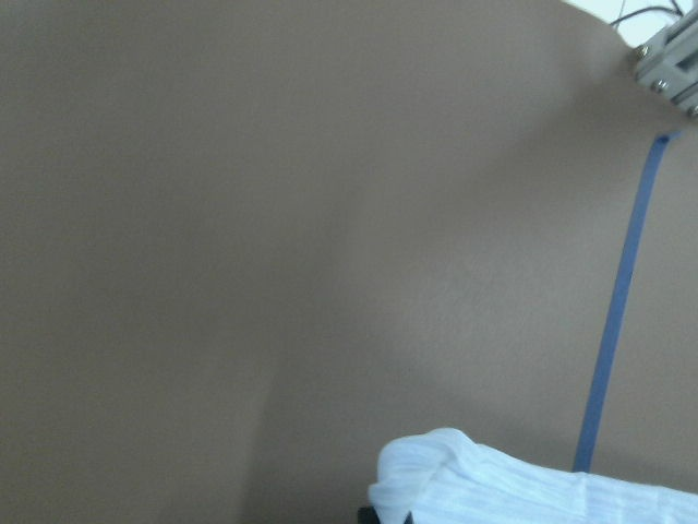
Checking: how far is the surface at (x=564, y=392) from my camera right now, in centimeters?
about 27.1 cm
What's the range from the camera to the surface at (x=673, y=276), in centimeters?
about 31.2 cm
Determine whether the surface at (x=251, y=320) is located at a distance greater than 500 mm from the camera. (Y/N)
N
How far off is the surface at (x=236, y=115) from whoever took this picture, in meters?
about 0.264 m
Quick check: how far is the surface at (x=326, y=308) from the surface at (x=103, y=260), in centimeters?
about 10.3 cm
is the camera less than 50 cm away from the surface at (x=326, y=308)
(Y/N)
Y
